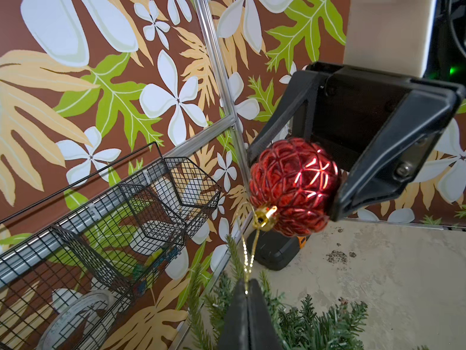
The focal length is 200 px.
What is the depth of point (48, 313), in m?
0.32
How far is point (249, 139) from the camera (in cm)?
79.7
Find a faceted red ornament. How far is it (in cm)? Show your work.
Position in the image: (294, 182)
Endpoints: (278, 231), (306, 141)
Apparent size = sqrt((306 - 278)^2 + (231 - 141)^2) = 94 px
True size ≈ 4.9 cm
Distance from the camera = focal length * true size / apparent size = 200 * 4.9 / 94 = 10.4 cm
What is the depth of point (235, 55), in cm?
66.3
